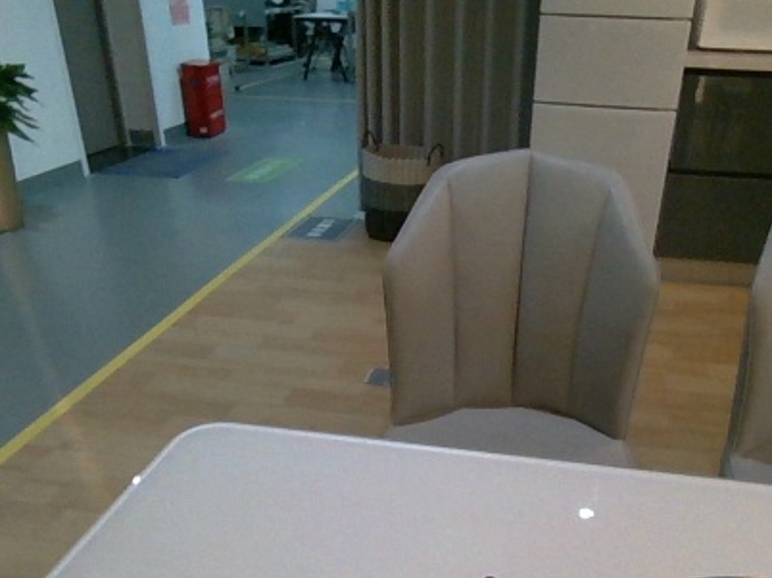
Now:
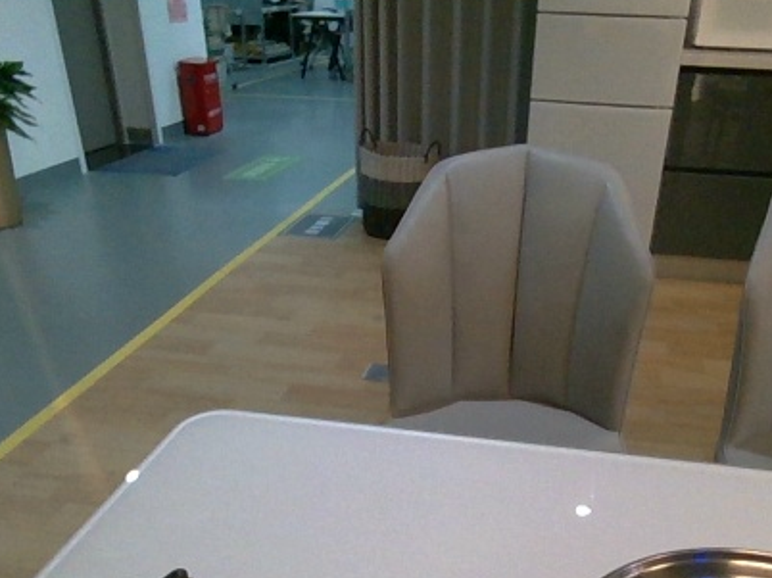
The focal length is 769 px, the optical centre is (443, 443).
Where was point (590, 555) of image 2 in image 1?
[596, 575]
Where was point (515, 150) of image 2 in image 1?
[518, 155]
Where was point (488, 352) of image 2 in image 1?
[491, 359]
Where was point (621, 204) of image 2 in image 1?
[625, 208]
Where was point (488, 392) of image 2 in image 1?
[491, 399]
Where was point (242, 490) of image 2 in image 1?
[240, 506]
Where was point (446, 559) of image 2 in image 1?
out of view
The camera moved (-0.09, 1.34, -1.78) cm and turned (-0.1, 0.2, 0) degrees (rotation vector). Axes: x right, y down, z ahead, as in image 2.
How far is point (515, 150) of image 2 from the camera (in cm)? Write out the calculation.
Match in image 1: (518, 155)
Lens distortion: small
Corrected for the turn = (518, 155) rotated by (0.1, -0.2, 0) degrees = (515, 154)
Disparity in y = 154 - 150 = 4 px, too small to triangulate
Depth by eye ~ 137.4 cm
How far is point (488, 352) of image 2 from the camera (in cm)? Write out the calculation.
Match in image 1: (491, 359)
Lens distortion: small
Corrected for the turn = (491, 359) rotated by (0.1, -0.2, 0) degrees = (488, 358)
Disparity in y = 358 - 352 = 6 px, too small to triangulate
Depth by eye ~ 152.1 cm
